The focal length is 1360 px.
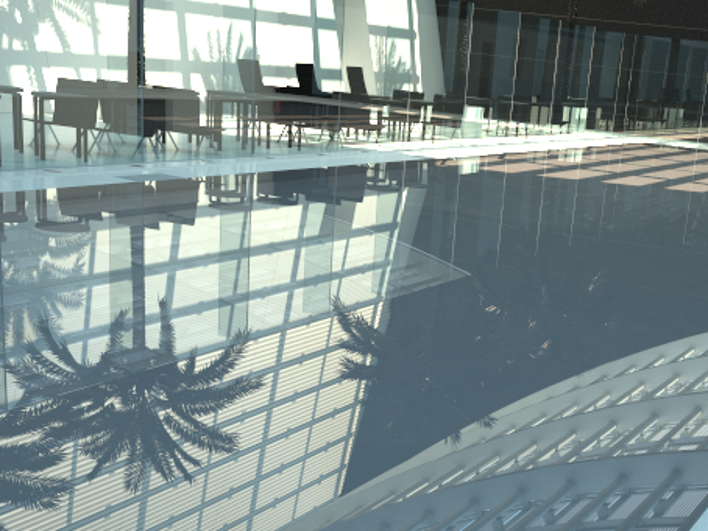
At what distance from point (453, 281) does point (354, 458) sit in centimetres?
553

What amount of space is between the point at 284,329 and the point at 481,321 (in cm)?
159

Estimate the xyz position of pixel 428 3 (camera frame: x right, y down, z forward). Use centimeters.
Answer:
(141, -462, 2676)

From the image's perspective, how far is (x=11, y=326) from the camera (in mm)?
8541

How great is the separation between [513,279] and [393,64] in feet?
46.4

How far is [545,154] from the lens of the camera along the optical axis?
2917 centimetres

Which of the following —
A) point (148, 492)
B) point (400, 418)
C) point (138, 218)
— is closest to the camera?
point (148, 492)

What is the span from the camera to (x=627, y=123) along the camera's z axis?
40.3 meters

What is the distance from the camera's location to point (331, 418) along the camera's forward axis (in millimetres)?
6938

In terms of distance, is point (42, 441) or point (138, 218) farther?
point (138, 218)

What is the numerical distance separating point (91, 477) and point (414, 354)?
328 cm

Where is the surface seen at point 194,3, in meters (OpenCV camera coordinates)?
(-2.06, -3.32, 19.77)

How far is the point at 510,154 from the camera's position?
92.4 ft

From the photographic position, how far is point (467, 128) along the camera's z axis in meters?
29.3

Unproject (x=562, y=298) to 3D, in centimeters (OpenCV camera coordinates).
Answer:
(169, 24, 1125)

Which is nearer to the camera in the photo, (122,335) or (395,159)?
(122,335)

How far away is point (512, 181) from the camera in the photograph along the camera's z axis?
72.2ft

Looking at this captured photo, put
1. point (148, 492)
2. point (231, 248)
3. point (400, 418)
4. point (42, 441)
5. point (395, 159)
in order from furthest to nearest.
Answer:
1. point (395, 159)
2. point (231, 248)
3. point (400, 418)
4. point (42, 441)
5. point (148, 492)

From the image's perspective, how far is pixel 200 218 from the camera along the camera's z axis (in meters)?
14.3

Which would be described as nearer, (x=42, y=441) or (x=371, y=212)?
(x=42, y=441)

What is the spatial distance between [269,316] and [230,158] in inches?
461

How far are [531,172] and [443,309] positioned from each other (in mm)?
14276

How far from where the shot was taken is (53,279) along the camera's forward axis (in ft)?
33.5
